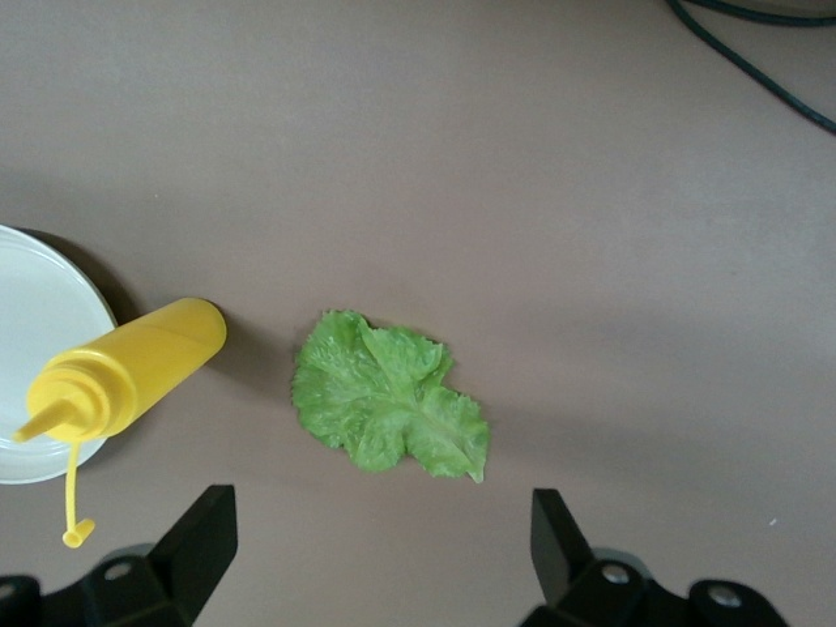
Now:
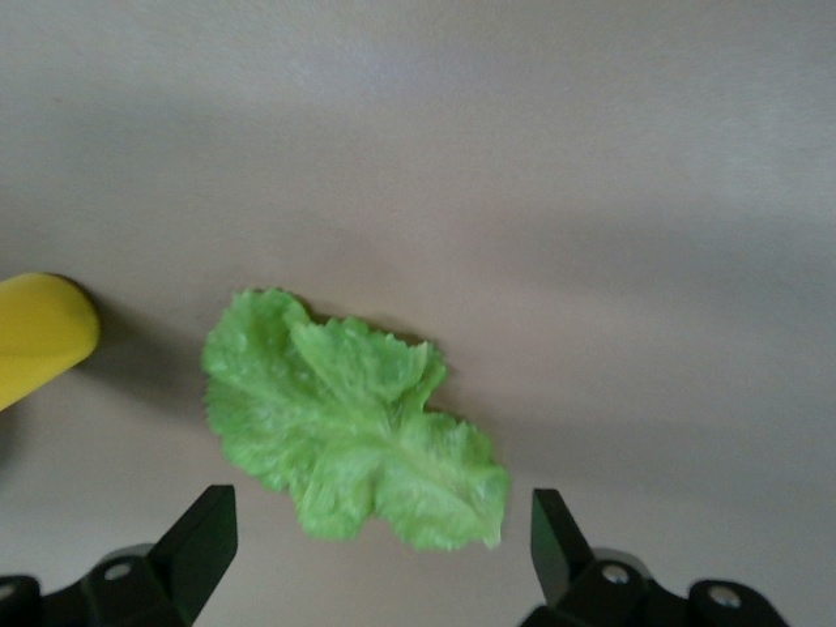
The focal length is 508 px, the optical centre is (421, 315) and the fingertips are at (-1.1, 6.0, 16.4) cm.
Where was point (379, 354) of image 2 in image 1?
[417, 348]
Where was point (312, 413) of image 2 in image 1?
[366, 390]
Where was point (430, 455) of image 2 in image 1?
[440, 417]
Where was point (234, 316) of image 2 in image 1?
[324, 325]
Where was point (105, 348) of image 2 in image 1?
[227, 349]
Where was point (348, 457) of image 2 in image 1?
[391, 416]
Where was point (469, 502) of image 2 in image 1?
[463, 451]
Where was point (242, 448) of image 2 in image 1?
[317, 415]
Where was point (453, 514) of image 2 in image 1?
[455, 456]
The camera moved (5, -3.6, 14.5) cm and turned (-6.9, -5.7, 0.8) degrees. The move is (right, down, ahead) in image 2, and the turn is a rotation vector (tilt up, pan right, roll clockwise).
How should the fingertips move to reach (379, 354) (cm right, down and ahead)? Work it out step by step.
Same point in image 1: (417, 348)
Lens distortion: small
Without the rotation = (417, 348) rotated by (6.9, 5.7, -0.8) degrees = (468, 286)
Parallax in x = 468 - 379 = 89 px
Pixels from centre = 468 - 421 = 47 px
Depth = (focal length × move right - pixels from centre × move ahead) / parallax = (508 × 5 - 47 × 14.5) / 89 = (2540 - 681.5) / 89 = 1858.5 / 89 = 20.9 cm
Right of the camera = (x - centre x) × depth / focal length = (379 - 421) × 20.9 / 508 = -1.7 cm
Down from the camera = (y - centre y) × depth / focal length = (354 - 315) × 20.9 / 508 = 1.6 cm
From the fingertips = (right, down, depth) - fingertips = (-1.7, 1.6, 20.9) - (-1.1, 6.0, 16.4) = (-0.6, -4.4, 4.5) cm
Would closing now pinch that exact spot? no
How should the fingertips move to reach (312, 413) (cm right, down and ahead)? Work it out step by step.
Same point in image 1: (366, 390)
Lens distortion: small
Without the rotation = (366, 390) rotated by (6.9, 5.7, -0.8) degrees = (418, 328)
Parallax in x = 418 - 312 = 106 px
Pixels from centre = 418 - 421 = -3 px
Depth = (focal length × move right - pixels from centre × move ahead) / parallax = (508 × 5 - (-3) × 14.5) / 106 = (2540 - (-43.5)) / 106 = 2583.5 / 106 = 24.4 cm
Right of the camera = (x - centre x) × depth / focal length = (312 - 421) × 24.4 / 508 = -5.2 cm
Down from the camera = (y - centre y) × depth / focal length = (413 - 315) × 24.4 / 508 = 4.7 cm
From the fingertips = (right, down, depth) - fingertips = (-5.2, 4.7, 24.4) - (-1.1, 6.0, 16.4) = (-4.1, -1.3, 8.0) cm
Would closing now pinch that exact spot? no
